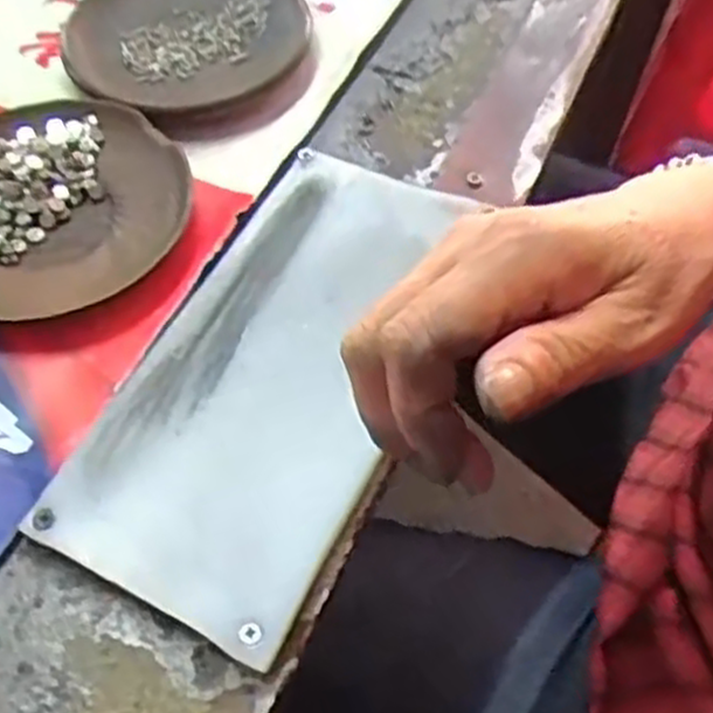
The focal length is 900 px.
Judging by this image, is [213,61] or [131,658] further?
[213,61]

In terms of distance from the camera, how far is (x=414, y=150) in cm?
40.0

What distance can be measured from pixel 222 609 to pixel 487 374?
0.115 meters

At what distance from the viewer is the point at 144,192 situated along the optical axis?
14.69 inches

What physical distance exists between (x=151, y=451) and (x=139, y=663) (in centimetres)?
6.8

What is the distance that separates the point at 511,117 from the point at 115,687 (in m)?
0.289

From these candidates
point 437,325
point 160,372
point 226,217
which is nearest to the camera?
point 437,325

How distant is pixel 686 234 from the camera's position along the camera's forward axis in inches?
10.31

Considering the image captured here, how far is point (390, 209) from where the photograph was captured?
372mm

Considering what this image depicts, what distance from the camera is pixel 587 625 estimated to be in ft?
1.343

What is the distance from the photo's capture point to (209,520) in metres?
0.291

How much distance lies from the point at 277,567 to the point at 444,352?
3.84 inches

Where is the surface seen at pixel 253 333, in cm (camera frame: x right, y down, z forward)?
(-3.9, -0.9, 33.3)

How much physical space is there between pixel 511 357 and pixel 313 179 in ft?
0.567

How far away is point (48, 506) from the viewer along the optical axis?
29.5 cm

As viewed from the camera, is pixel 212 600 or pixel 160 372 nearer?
pixel 212 600

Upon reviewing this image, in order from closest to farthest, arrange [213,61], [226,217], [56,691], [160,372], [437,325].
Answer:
[437,325], [56,691], [160,372], [226,217], [213,61]

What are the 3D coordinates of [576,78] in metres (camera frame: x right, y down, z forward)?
(0.102, -0.129, 0.416)

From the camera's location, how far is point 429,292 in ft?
0.797

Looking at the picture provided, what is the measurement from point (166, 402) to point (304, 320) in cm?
6.0

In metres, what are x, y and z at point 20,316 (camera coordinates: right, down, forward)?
(-0.125, -0.015, 0.329)

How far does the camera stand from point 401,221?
1.213 ft

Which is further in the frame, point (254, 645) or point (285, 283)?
point (285, 283)
